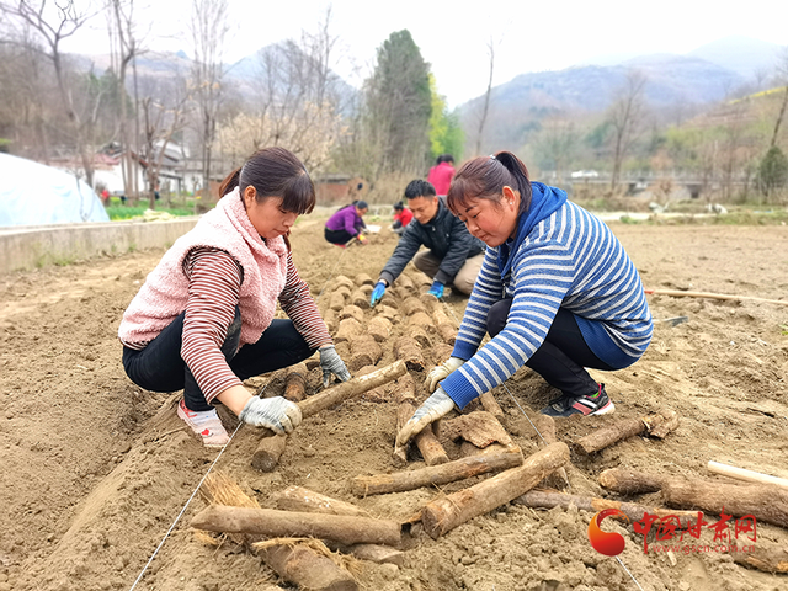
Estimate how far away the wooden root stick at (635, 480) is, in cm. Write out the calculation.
Opposite edges: (597, 478), (661, 488)
Real size ≈ 24.7 cm
Size in pixels = √((661 - 597)² + (488 - 478)²) = 65 px
Focal length ≈ 510 px
Depth = focal length × real size / size in pixels = 510 × 24.7 / 65 = 193.8 cm
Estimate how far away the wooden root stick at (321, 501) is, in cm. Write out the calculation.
Opposite edges: (276, 505), (368, 513)
Real size ≈ 31.2 cm
Size in pixels = √((368 - 276)² + (513 - 505)²) = 92 px
Depth = focal length × real size / size in pixels = 510 × 31.2 / 92 = 173.0 cm
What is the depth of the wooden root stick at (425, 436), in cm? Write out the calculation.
Opposite edges: (400, 402), (438, 464)
Real size ≈ 30.6 cm
Size in pixels = √((438 - 400)² + (464 - 402)²) = 73 px
Depth = focal length × real size / size in pixels = 510 × 30.6 / 73 = 213.8 cm
